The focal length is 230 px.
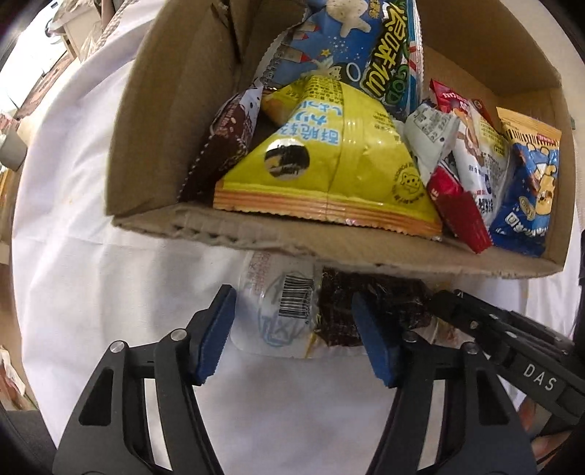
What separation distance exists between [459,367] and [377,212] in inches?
2.66

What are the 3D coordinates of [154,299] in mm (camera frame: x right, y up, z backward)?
(-76, -35, -102)

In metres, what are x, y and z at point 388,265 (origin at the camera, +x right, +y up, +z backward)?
(0.021, -0.007, -0.047)

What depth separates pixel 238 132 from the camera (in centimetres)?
7.1

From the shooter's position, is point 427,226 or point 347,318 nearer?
point 427,226

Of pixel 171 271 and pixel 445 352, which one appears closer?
pixel 445 352

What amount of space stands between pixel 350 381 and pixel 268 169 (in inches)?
4.90

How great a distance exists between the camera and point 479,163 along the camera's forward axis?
9.7 cm

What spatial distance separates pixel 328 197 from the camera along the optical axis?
0.075m

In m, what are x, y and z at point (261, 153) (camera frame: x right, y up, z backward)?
(-0.010, 0.026, -0.069)

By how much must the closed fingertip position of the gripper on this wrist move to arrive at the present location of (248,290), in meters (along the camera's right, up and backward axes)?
(-0.023, 0.006, 0.017)

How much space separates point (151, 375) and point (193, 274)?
0.060 meters

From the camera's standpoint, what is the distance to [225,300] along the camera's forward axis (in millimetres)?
97

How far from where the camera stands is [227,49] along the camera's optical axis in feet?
0.271

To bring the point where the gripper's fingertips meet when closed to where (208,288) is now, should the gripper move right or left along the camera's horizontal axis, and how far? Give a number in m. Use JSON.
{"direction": "left", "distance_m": 0.044}

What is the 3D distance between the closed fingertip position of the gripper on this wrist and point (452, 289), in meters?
0.120

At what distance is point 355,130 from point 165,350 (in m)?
0.100

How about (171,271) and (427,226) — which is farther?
(171,271)

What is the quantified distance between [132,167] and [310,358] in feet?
0.395

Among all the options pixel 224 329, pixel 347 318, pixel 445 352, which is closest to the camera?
pixel 445 352

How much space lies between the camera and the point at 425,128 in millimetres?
73

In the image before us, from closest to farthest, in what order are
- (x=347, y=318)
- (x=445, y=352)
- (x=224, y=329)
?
(x=445, y=352) → (x=224, y=329) → (x=347, y=318)

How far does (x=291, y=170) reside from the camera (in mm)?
71

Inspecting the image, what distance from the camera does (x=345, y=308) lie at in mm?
114

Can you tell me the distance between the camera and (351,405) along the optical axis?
0.354 feet

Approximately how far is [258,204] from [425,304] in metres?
0.120

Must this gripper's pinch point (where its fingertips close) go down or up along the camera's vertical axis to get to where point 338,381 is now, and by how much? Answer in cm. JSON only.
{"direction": "down", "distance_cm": 5.2}
